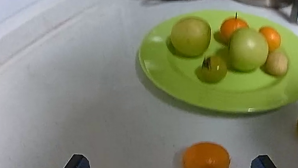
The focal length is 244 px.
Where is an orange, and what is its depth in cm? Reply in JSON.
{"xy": [206, 161], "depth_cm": 16.6}
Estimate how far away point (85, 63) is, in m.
0.31
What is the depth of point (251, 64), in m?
0.25
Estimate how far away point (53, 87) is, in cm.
28.0
